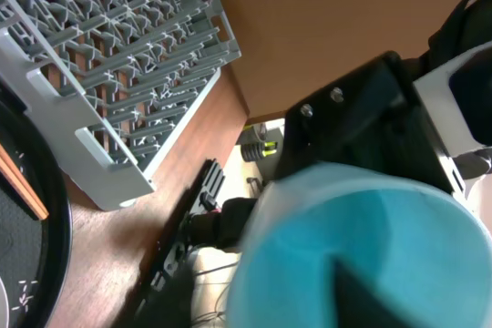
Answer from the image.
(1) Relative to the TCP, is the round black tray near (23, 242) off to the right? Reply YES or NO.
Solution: NO
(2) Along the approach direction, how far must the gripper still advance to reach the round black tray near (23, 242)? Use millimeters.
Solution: About 175 millimeters
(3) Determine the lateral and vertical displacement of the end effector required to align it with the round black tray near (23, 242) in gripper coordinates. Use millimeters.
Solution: 261 millimeters to the left / 143 millimeters down
